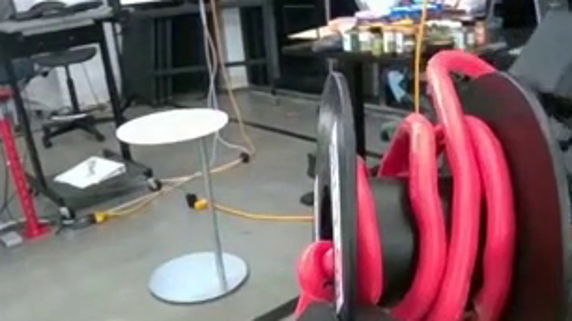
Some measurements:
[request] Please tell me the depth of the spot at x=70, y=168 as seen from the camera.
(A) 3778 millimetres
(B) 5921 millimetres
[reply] A
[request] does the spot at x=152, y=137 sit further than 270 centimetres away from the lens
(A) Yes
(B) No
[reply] B
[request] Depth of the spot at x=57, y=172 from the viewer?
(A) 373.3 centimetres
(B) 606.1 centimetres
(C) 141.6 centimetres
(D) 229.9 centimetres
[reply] A
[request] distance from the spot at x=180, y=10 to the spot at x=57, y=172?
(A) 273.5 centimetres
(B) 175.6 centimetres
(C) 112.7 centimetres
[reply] B
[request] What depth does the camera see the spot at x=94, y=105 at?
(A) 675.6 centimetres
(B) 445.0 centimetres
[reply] B
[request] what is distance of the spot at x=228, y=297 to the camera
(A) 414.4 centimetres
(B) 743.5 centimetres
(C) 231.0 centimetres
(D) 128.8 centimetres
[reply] C
